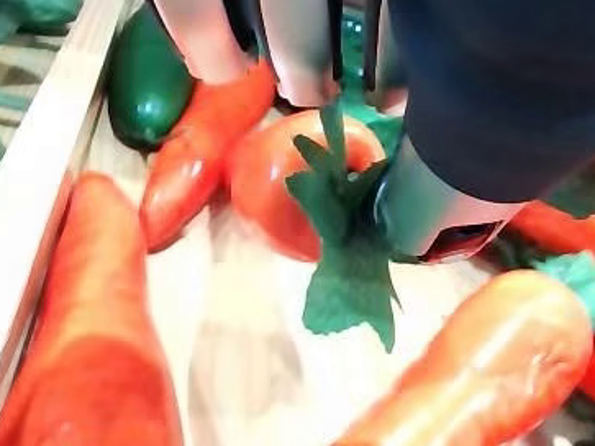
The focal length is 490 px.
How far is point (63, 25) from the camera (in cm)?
31.4
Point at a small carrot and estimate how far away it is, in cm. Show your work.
Pixel: (187, 169)
Edge pixels: (171, 133), (224, 166)
Size in pixels = √((224 - 171)² + (166 - 133)²) = 62 px
True size ≈ 2.7 cm
Distance = focal length · true size / size in pixels = 490 · 2.7 / 62 = 21.3 cm
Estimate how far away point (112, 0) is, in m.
0.248
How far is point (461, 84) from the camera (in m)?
0.071
